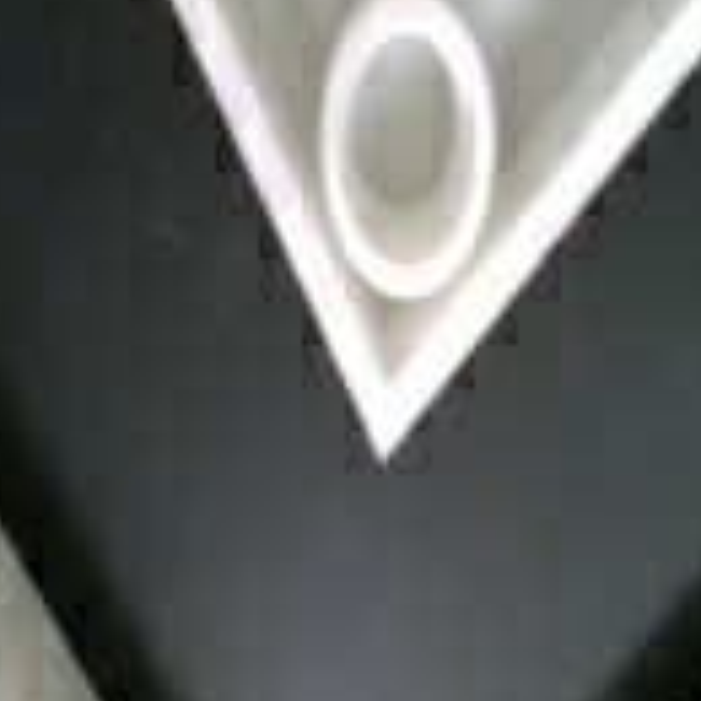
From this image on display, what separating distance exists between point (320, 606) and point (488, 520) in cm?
4.1

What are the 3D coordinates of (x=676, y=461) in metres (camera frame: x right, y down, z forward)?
(0.077, 0.015, 0.196)

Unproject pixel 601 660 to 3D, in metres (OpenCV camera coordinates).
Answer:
(0.061, 0.043, 0.204)

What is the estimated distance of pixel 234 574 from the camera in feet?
0.662

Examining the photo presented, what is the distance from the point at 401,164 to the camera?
18.4 cm

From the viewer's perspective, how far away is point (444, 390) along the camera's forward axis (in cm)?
19.4

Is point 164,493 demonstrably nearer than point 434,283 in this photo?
No

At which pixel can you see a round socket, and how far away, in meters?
(412, 137), 0.184 meters

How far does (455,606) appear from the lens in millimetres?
202

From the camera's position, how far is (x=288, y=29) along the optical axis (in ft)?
0.594

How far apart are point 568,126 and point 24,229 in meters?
0.117

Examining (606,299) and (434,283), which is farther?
(606,299)

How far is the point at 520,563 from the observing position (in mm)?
200

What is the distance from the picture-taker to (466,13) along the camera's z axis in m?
0.180

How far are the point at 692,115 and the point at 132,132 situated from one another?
0.122 meters

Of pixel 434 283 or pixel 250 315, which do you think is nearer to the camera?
pixel 434 283

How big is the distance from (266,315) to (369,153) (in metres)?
0.031

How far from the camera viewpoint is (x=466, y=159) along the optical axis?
0.164 meters
